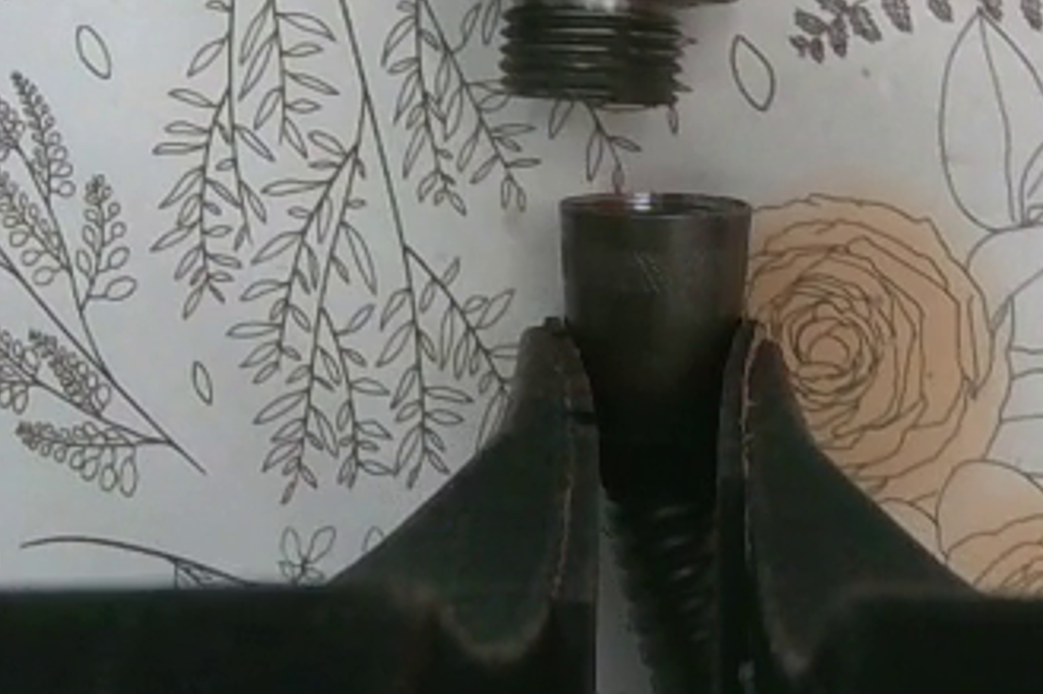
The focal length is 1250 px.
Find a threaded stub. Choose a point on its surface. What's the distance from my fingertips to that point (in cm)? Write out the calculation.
Where the fingertips would meet: at (671, 371), depth ≈ 14.9 cm
Threaded stub: at (578, 45), depth ≈ 13.5 cm
Ahead = object depth - fingertip depth = 13.5 - 14.9 = -1.4 cm
Right of the fingertips ≈ -1.0 cm
Down from the fingertips ≈ -3.7 cm
Total distance = sqrt(ahead^2 + right^2 + down^2) = sqrt((-1.4)^2 + (-1.0)^2 + (-3.7)^2) = 4.1 cm
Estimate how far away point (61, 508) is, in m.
0.17
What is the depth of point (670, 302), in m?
0.13
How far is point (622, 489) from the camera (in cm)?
14.1
